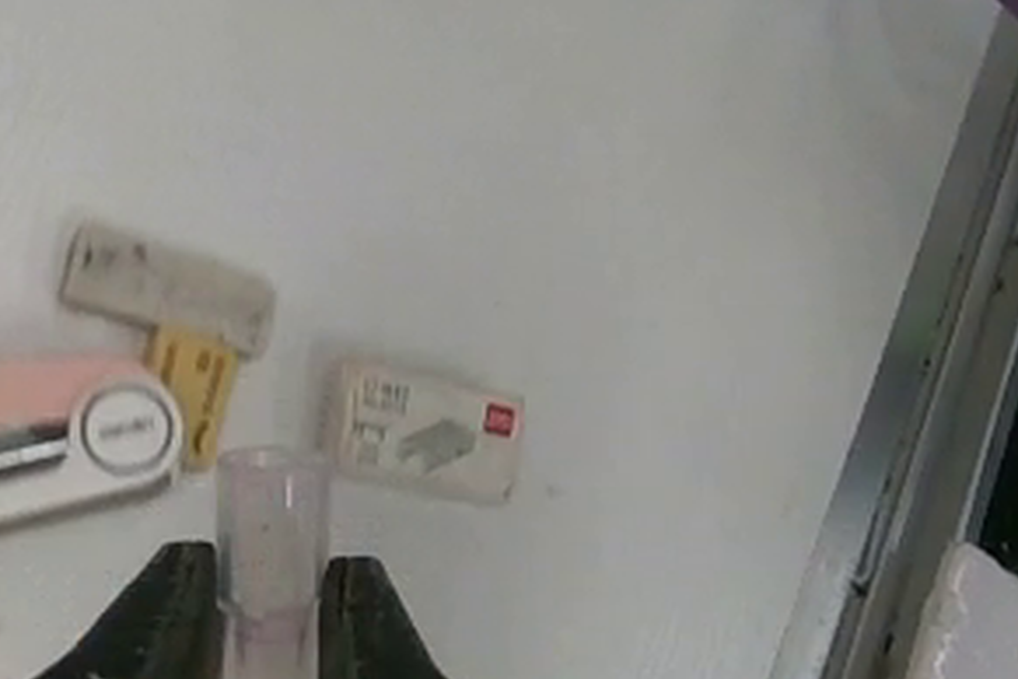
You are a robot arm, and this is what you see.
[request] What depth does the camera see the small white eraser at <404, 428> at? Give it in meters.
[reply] Somewhere near 0.362 meters.
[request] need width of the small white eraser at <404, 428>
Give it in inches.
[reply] 1.2 inches or so.
